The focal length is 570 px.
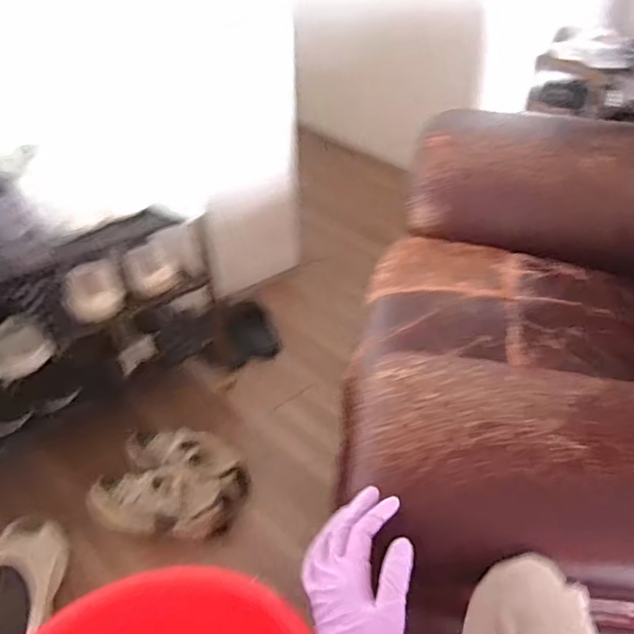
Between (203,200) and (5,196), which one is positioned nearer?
(5,196)

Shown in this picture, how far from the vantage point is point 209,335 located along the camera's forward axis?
4.855 feet

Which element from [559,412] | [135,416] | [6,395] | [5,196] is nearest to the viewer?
[559,412]

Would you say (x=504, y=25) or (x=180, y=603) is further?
(x=504, y=25)

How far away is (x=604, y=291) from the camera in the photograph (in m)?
1.12

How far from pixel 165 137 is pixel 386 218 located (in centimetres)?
95.7

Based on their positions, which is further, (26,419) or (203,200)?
(203,200)

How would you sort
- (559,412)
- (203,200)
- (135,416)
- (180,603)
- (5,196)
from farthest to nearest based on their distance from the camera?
1. (203,200)
2. (135,416)
3. (5,196)
4. (180,603)
5. (559,412)

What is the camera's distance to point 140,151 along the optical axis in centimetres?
156.3

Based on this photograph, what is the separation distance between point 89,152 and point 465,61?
148.0cm

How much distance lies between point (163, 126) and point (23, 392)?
0.76 meters

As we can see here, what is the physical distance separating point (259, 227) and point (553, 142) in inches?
34.28

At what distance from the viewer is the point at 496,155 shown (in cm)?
124.4

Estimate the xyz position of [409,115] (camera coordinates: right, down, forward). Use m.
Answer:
(0.381, -0.766, 2.276)

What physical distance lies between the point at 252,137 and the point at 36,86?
499 mm

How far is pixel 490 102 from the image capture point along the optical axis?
2.37m

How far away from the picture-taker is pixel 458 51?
2240mm

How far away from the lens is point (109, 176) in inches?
59.92

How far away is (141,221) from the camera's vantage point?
47.10 inches

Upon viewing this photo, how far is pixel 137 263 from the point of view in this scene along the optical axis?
3.974 ft

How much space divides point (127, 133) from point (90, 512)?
0.91 m

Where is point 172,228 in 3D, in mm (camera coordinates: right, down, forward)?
(-272, -167, 1214)

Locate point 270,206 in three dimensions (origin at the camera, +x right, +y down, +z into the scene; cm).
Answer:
(-11.7, -31.1, 175.0)
